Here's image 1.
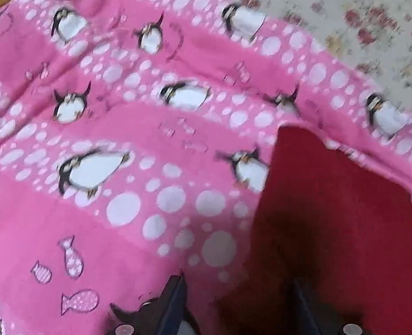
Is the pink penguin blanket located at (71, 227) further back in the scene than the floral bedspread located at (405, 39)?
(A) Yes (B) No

B

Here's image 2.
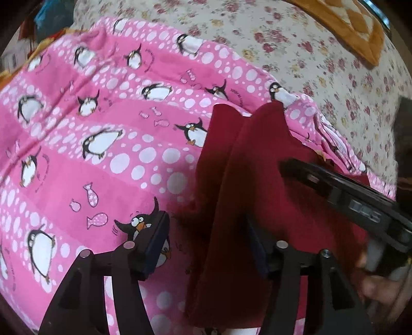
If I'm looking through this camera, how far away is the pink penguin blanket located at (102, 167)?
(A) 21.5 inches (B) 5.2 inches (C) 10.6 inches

B

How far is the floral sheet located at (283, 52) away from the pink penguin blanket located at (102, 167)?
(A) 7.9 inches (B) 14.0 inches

B

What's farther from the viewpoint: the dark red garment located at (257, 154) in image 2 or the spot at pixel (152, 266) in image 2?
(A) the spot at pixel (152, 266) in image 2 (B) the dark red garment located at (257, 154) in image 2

B

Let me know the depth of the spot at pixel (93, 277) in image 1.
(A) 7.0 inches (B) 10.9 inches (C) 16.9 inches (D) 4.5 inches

D

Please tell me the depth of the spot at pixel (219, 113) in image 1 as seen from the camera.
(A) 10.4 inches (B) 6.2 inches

A

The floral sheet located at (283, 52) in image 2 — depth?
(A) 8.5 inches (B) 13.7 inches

A

